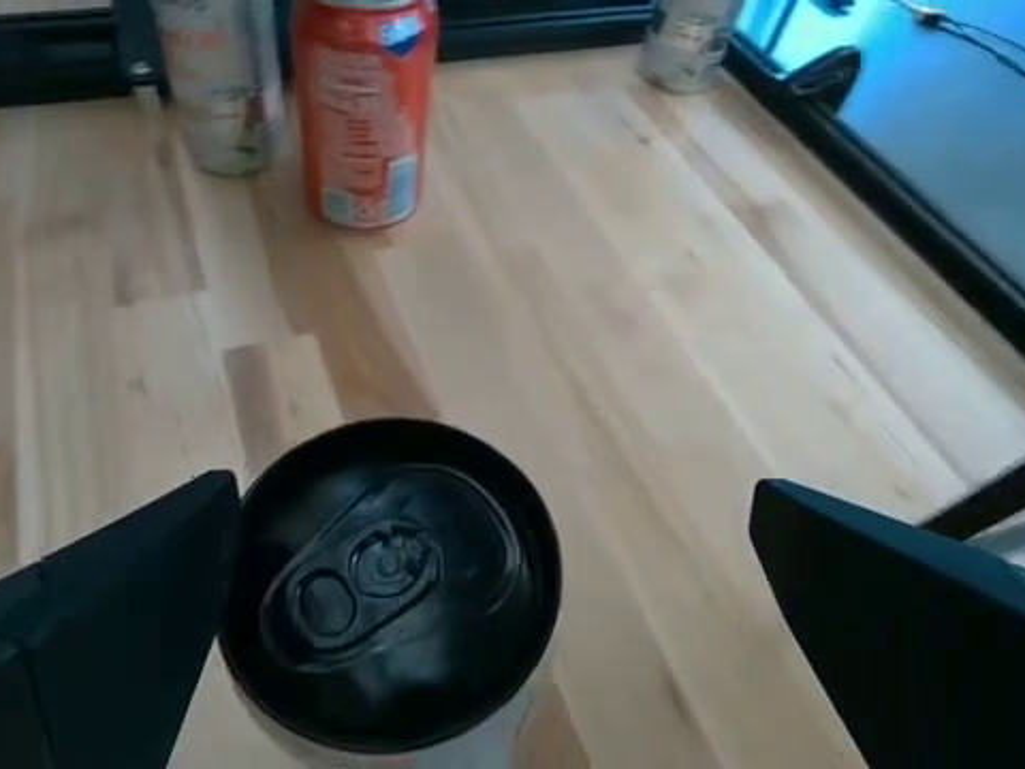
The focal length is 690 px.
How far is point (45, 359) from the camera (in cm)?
31.3
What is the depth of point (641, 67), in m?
0.511
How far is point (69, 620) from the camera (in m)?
0.064
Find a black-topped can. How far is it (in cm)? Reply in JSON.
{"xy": [398, 584], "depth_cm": 10.8}
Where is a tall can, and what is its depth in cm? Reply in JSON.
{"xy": [216, 33], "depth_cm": 33.4}
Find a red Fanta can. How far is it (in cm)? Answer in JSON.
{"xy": [364, 45], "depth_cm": 29.2}
